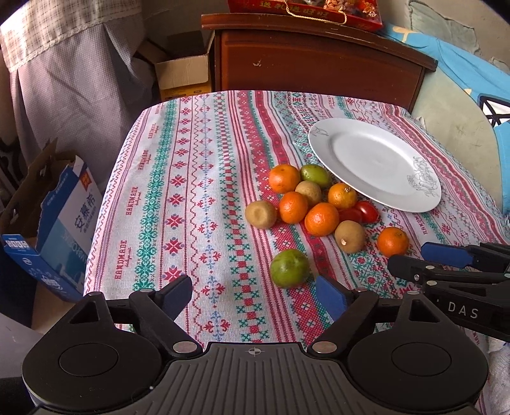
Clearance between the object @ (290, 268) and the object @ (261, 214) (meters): 0.040
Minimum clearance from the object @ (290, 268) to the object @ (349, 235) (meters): 0.045
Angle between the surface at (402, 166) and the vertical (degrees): 89
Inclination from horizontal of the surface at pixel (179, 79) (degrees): 85
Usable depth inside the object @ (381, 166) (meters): 0.013
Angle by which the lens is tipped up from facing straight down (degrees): 42
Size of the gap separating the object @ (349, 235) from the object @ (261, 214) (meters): 0.053
